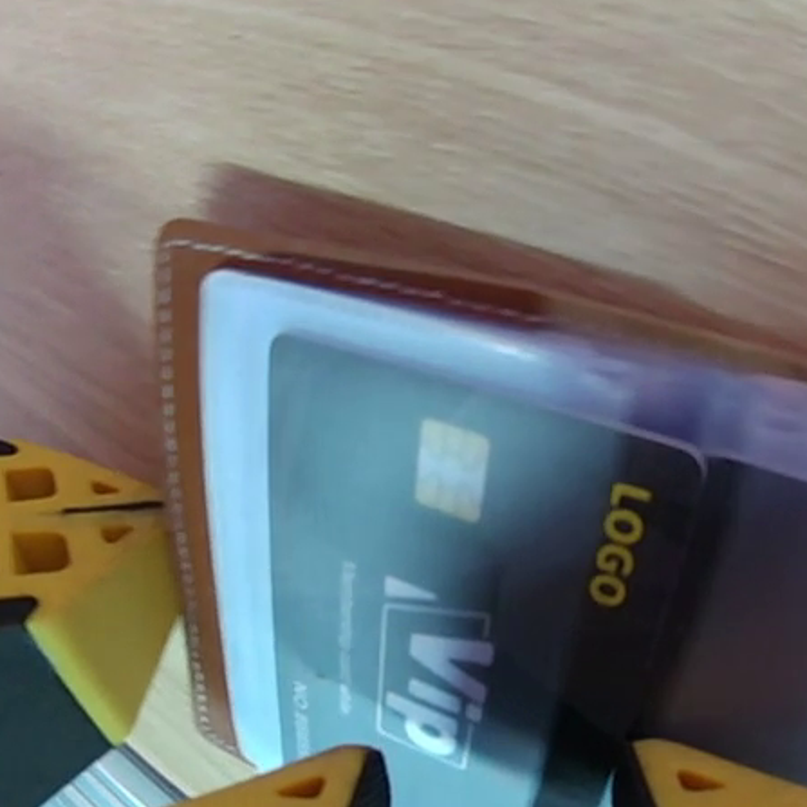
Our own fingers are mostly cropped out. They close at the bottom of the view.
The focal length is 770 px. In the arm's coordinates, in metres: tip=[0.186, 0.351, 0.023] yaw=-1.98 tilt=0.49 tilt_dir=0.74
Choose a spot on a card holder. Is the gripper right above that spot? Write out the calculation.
Card holder: pixel (432, 268)
Going straight down, the gripper lands at: (532, 750)
Gap right in the picture ~ -0.019 m
Gap up in the picture ~ 0.062 m
Picture right, in the arm's axes = (cos(yaw), sin(yaw)) = (cos(-1.98), sin(-1.98)) = (-0.398, -0.917)
Picture up, in the arm's axes = (-sin(yaw), cos(yaw)) = (0.917, -0.398)
Move = gap right * picture right + gap up * picture up = -0.019 * (-0.398, -0.917) + 0.062 * (0.917, -0.398) = (0.064, -0.007) m
Target = tip + move = (0.186, 0.351) + (0.064, -0.007) = (0.250, 0.344) m
Length of the move = sqrt(0.064**2 + (-0.007)**2) = 0.064 m
Lined up (within 0.02 m)? 0.064 >= 0.02, so no
